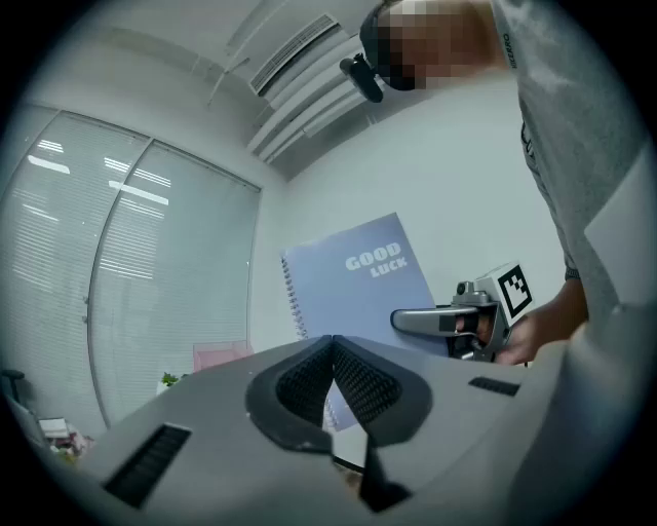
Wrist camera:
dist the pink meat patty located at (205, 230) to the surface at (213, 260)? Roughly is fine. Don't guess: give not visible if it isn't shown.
not visible
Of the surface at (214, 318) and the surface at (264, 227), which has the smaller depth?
the surface at (214, 318)
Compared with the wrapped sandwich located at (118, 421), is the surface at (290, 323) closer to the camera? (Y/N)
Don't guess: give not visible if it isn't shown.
not visible
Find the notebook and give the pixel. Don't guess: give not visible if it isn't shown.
(359, 283)
